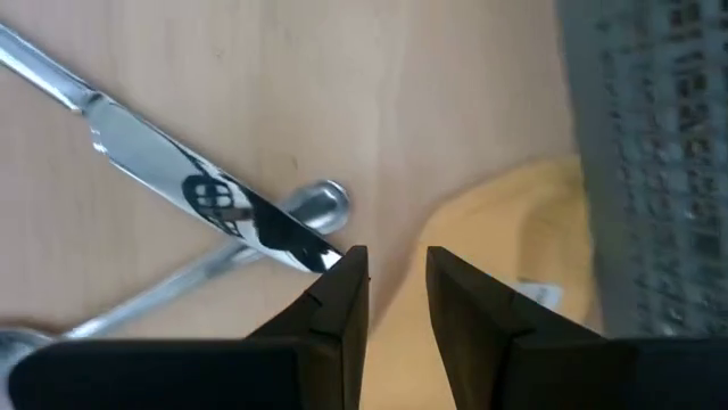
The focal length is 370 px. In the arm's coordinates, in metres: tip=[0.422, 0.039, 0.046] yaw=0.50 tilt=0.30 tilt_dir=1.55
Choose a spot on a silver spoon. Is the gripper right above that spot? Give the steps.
Silver spoon: at (316, 204)
Spot straight below the gripper: (368, 232)
Error right in the image ≈ -0.022 m
Error up in the image ≈ 0.013 m
Image right, in the arm's axes = (cos(yaw), sin(yaw)) = (cos(0.50), sin(0.50)) = (0.878, 0.479)
Image up, in the arm's axes = (-sin(yaw), cos(yaw)) = (-0.479, 0.878)
Move = error right × image right + error up × image up = -0.022 × (0.878, 0.479) + 0.013 × (-0.479, 0.878) = (-0.026, 0.001) m
Goal = tip + move = (0.422, 0.039) + (-0.026, 0.001) = (0.396, 0.040) m
Distance to move = √((-0.026)² + 0.001²) = 0.026 m
Lined up (within 0.02 m)? 0.026 ≥ 0.02, so no
